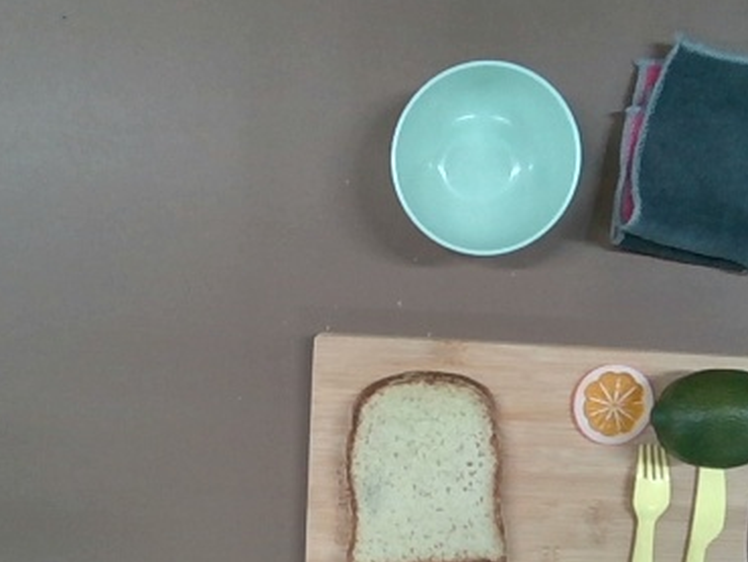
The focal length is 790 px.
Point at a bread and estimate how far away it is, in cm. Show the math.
Position in the image: (422, 439)
Endpoints: (348, 471), (500, 468)
Span in pixels = √((500 - 348)² + (471 - 468)²) = 152 px
Real span ≈ 11.0 cm
Depth = focal length · real span / span in pixels = 790 · 11.0 / 152 = 57.2 cm
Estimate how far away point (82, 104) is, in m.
0.549
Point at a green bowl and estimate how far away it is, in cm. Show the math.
Position in the image: (485, 161)
Endpoints: (486, 61), (486, 254)
Span in pixels = 254 - 61 = 193 px
Real span ≈ 12.0 cm
Depth = focal length · real span / span in pixels = 790 · 12.0 / 193 = 49.1 cm
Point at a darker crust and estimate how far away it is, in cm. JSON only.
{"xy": [432, 378], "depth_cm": 56.0}
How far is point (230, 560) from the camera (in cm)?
59.9
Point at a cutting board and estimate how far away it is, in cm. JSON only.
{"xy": [566, 485], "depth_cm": 57.2}
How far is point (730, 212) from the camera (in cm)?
52.6
